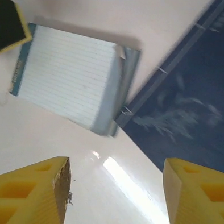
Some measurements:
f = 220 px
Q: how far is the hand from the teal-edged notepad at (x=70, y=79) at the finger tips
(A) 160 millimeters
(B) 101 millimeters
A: A
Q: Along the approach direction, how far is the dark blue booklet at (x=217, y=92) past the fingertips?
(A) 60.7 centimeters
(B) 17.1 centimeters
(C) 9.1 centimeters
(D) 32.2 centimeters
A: C
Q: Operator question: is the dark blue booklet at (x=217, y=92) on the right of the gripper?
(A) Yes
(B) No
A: A
